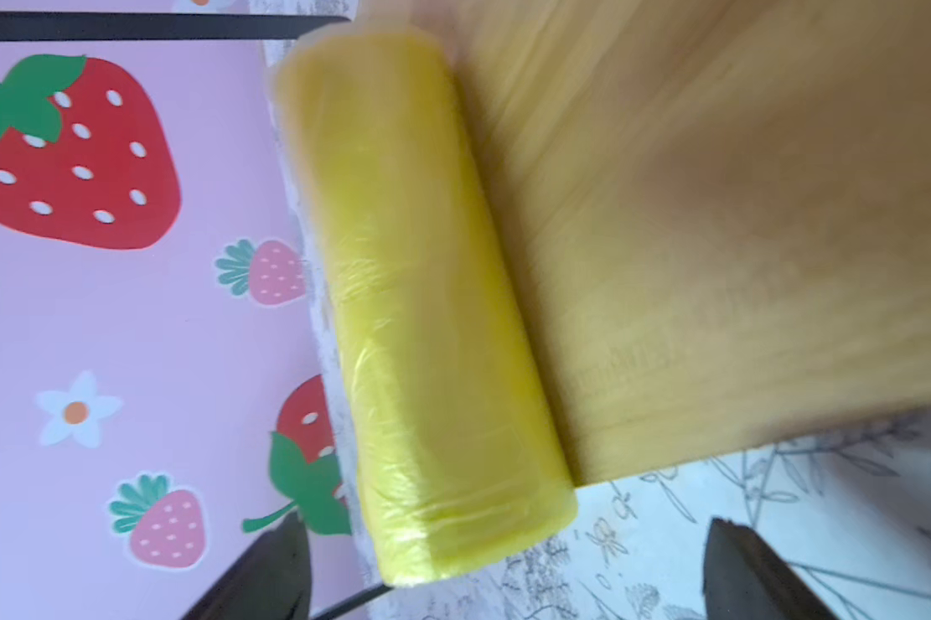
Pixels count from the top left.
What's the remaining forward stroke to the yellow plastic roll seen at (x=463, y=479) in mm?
38
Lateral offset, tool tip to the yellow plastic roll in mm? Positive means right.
-10
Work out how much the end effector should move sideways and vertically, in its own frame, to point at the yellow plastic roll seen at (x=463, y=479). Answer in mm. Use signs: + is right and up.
-10, -23
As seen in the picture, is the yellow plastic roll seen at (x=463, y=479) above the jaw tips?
yes
